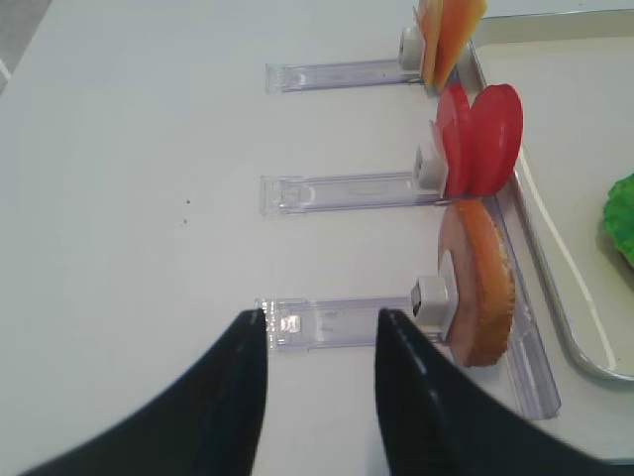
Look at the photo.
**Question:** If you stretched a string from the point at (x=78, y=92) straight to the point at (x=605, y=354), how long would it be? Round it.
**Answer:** about 51 cm

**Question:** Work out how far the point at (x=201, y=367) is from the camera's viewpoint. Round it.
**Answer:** about 9 cm

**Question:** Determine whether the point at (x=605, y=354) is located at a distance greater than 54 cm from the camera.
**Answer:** nope

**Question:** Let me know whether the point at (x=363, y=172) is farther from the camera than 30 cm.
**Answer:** yep

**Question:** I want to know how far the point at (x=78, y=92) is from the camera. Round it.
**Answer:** about 50 cm

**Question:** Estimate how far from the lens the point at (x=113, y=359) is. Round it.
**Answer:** about 33 cm

